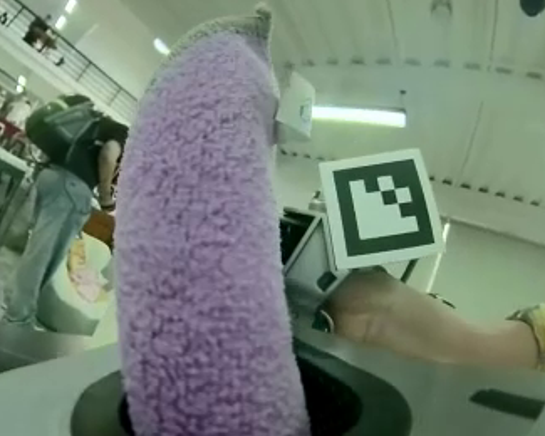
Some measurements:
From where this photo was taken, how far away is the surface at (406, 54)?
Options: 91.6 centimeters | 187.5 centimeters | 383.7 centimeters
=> 187.5 centimeters
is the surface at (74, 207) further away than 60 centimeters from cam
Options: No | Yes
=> Yes
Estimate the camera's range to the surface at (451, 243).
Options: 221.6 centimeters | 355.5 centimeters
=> 355.5 centimeters
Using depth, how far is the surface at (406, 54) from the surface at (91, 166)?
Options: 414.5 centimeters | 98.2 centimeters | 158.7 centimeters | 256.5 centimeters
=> 256.5 centimeters
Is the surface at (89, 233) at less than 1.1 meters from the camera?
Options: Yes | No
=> No
